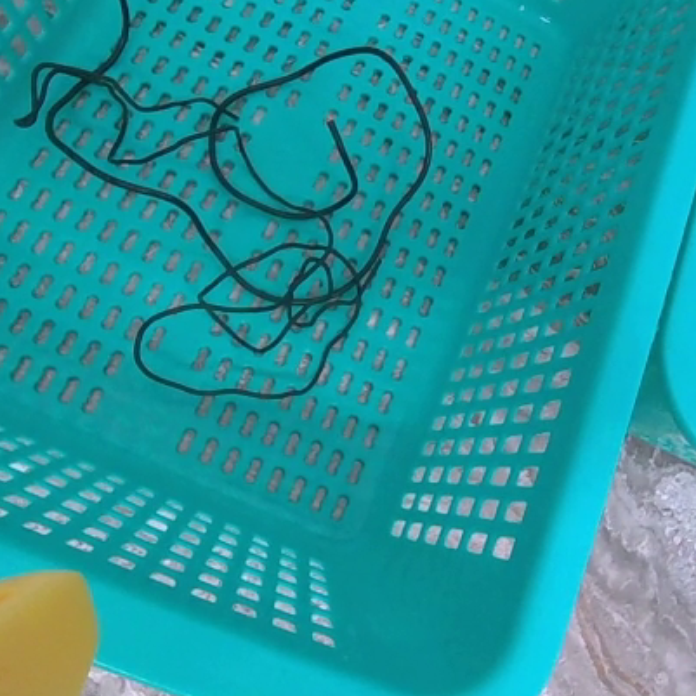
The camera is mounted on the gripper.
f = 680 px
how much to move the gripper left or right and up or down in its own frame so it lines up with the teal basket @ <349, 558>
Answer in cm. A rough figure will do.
left: 3 cm and down: 10 cm
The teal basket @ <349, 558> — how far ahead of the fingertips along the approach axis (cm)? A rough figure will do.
12 cm
